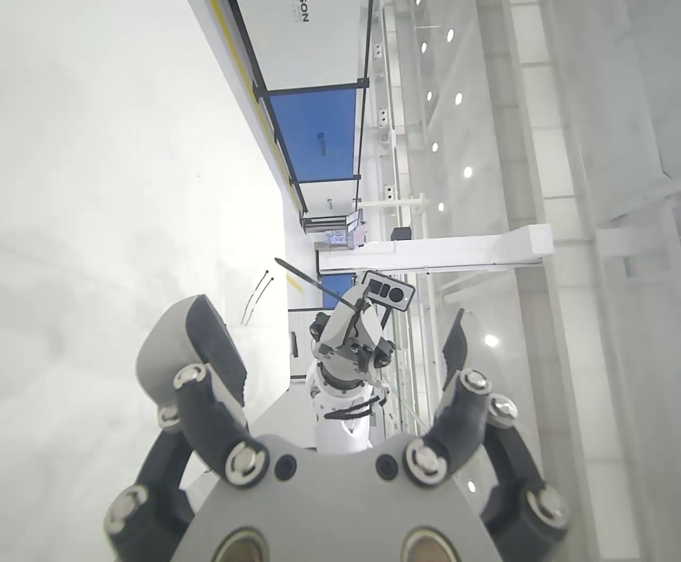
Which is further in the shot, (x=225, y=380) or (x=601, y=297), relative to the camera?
(x=601, y=297)

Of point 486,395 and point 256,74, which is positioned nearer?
point 486,395

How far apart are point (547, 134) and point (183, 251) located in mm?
4159

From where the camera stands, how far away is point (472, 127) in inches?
137.74

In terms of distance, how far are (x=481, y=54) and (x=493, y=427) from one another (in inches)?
193.61

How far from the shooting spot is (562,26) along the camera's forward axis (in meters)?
2.785

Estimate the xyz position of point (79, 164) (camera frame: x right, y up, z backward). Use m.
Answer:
(-0.170, 0.080, -0.159)

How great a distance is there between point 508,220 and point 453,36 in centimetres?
292.4

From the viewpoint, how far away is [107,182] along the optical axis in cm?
17.8

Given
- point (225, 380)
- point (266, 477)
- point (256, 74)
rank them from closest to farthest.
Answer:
1. point (266, 477)
2. point (225, 380)
3. point (256, 74)

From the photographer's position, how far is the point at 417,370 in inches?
155.49

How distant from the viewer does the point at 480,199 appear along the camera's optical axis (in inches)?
138.50

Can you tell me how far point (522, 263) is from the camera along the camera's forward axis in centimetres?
296.6

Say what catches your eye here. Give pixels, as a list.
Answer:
- zip tie (266, 272)

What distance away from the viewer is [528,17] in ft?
9.460

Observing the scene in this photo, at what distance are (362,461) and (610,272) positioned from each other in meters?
3.933

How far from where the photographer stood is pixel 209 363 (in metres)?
0.082

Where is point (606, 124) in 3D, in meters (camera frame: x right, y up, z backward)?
(2.940, 1.717, -2.546)
